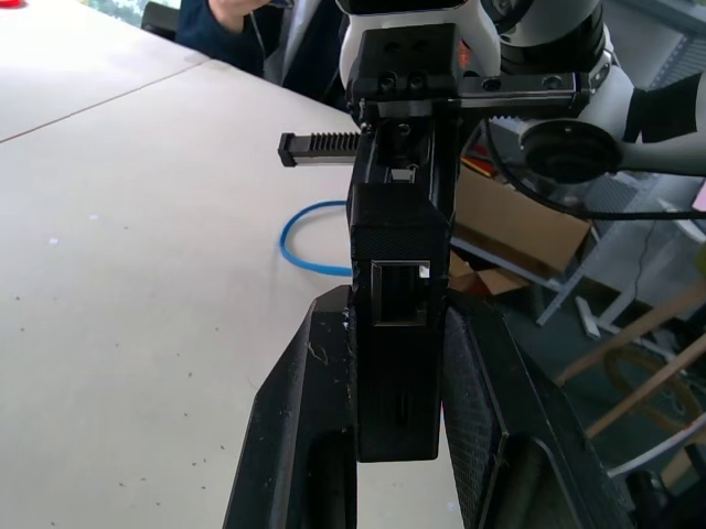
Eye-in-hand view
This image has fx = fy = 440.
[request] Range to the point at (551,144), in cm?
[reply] Estimated at 29.2cm.
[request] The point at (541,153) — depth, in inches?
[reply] Depth: 11.8in.
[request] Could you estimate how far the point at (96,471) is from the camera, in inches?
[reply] It's 7.3in away.
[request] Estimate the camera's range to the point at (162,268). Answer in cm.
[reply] The point at (162,268) sits about 29.5cm away.
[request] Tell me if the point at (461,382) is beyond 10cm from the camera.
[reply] no
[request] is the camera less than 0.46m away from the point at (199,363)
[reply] yes
